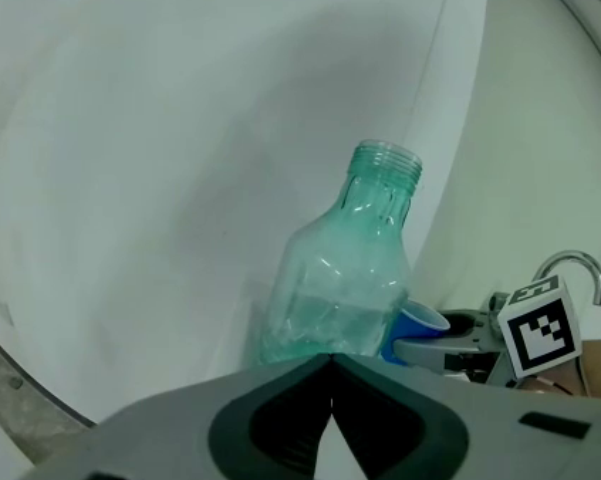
Q: In terms of distance to the camera, which is greater: the surface at column 318, row 182 or the surface at column 304, row 281?
A: the surface at column 318, row 182
Q: Estimate the distance from the camera to the bottle seen at column 343, row 273. Report lengths in millimetres. No need to be exact.
A: 158 millimetres
Q: Which of the surface at column 432, row 165 and the surface at column 394, row 220 is the camera farther from?
A: the surface at column 432, row 165
Q: What's the distance to the surface at column 237, row 264 from the camera position (millimetres)? No need to be exact.
A: 319 millimetres
Q: I need the actual distance from the bottle seen at column 343, row 273 to the surface at column 432, row 165, not the on-screen one. Report lengths in millimetres. No need to be exact.
A: 252 millimetres
Q: camera to the surface at column 434, row 111 distance pls
Report lengths in millimetres. No need to be exact.
A: 265 millimetres
Q: From where this photo was taken, how far away is the surface at column 250, row 246 (millimetres)? No need to be exact.
A: 314 millimetres
